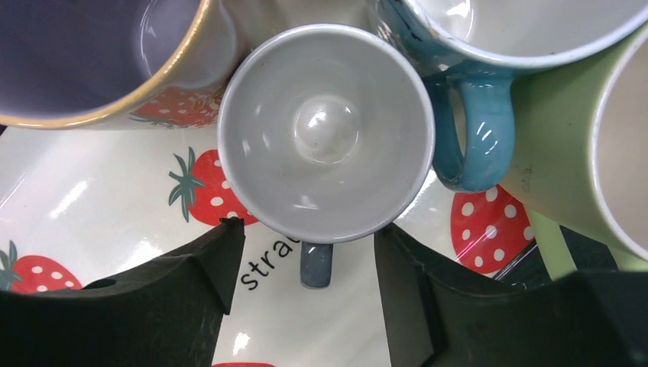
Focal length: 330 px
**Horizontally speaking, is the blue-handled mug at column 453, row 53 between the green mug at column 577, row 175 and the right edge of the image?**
No

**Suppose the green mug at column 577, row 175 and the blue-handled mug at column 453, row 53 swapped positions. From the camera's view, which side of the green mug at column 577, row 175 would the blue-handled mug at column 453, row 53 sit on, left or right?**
Right

